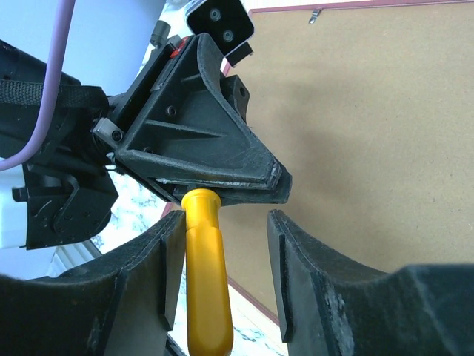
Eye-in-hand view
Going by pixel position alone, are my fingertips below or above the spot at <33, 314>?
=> above
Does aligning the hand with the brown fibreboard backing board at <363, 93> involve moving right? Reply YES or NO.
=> YES
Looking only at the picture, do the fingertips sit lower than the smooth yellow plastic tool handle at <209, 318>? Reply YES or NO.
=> NO
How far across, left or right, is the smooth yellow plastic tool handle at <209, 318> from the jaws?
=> left: 0.5 centimeters
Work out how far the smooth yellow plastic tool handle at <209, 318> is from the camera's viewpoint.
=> approximately 10.2 centimeters
